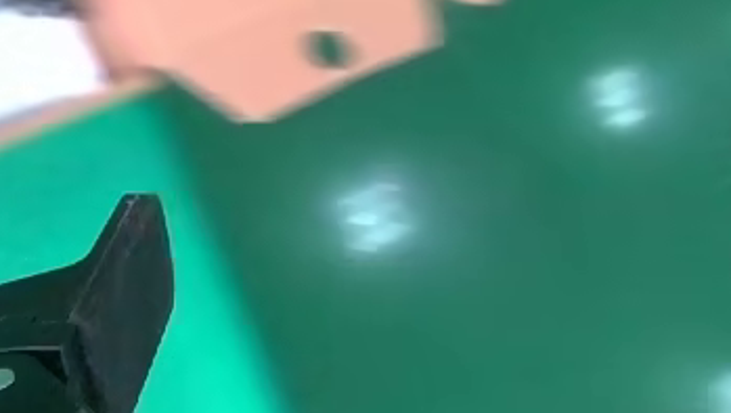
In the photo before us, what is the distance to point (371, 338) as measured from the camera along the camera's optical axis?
542 mm

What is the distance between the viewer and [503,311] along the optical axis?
0.616 meters

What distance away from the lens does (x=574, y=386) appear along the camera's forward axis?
2.128 feet

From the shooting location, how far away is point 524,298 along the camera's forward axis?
629 millimetres

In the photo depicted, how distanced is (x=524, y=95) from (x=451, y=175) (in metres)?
0.102

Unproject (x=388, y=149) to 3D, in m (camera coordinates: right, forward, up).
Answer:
(0.015, 0.573, 0.036)

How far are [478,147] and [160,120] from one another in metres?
0.235

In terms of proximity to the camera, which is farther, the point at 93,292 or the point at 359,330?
the point at 359,330

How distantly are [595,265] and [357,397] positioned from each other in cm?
24.4

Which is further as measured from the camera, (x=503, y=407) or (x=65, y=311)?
(x=503, y=407)

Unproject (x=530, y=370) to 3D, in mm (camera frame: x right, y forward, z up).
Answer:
(113, 623, -111)

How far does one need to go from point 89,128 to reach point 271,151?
0.105 m

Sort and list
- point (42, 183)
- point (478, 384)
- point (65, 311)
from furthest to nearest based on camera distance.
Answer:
point (478, 384) > point (42, 183) > point (65, 311)

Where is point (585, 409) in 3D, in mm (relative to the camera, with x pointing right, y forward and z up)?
(157, 651, -144)

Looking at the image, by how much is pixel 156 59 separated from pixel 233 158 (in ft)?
0.287

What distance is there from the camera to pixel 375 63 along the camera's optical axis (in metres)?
0.475

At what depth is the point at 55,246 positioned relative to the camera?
437mm

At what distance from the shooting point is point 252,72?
0.445 m

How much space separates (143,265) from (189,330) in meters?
0.346

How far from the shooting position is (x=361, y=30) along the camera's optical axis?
47.5 centimetres

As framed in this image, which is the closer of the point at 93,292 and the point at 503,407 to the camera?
the point at 93,292

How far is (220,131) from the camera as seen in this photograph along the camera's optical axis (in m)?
0.500

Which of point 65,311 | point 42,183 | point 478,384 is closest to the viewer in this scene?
point 65,311
